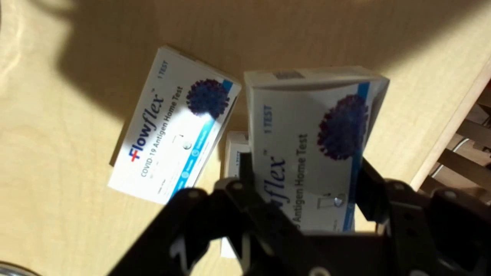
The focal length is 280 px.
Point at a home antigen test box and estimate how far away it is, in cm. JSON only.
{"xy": [188, 97], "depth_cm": 21.0}
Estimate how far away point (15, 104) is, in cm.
22.4
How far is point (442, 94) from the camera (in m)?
0.270
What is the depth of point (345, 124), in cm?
13.9
